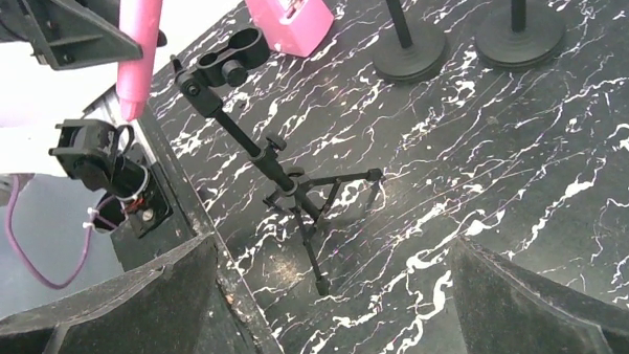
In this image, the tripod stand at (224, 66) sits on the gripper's left.
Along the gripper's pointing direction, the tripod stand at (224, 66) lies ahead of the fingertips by 18.1 cm.
